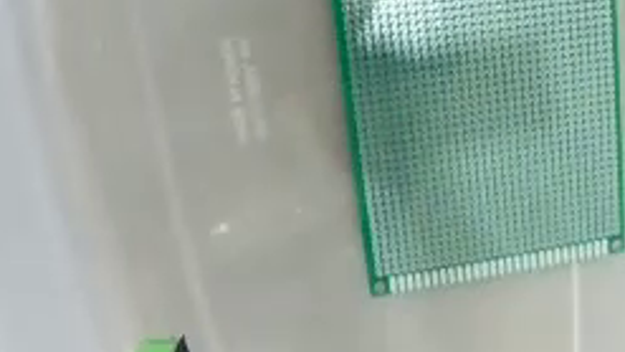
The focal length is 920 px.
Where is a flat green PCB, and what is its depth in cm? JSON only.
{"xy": [474, 79], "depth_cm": 25.7}
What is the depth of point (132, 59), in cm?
23.9
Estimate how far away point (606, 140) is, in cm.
26.9
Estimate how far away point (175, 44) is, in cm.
24.0
